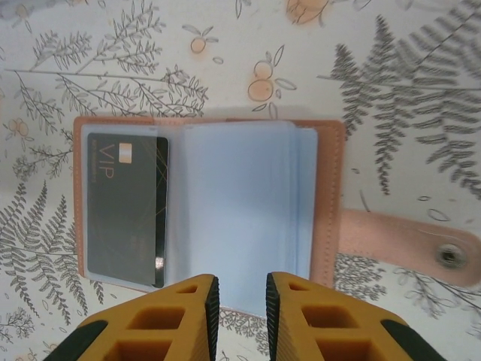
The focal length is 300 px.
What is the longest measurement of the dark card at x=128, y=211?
close to 9 cm
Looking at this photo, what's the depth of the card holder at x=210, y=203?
Its depth is about 15 cm.
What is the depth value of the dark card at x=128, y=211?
Its depth is about 17 cm.
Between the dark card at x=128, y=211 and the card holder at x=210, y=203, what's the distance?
About 5 cm, straight-line.
